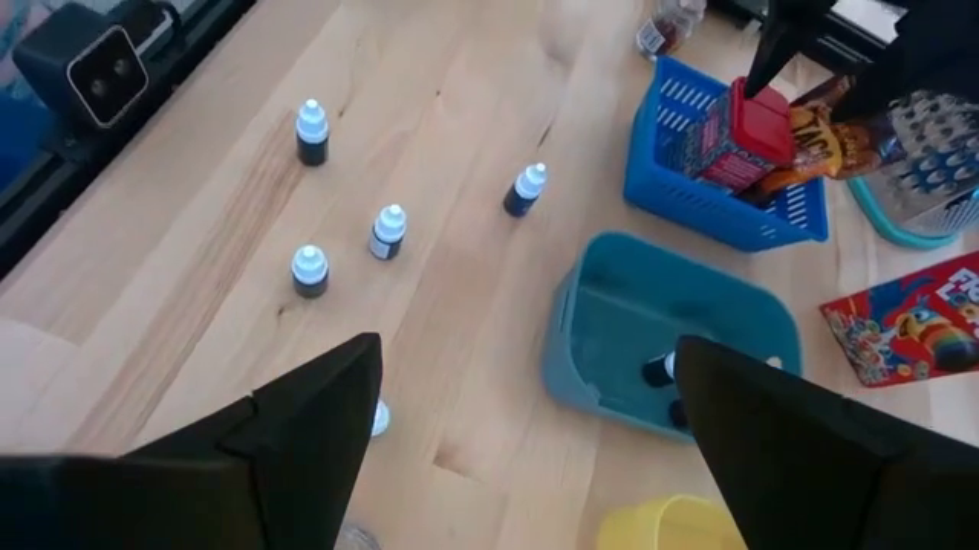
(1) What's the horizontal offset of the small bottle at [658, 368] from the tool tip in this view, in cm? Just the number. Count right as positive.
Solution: +10.0
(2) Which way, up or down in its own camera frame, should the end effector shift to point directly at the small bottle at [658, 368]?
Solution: down
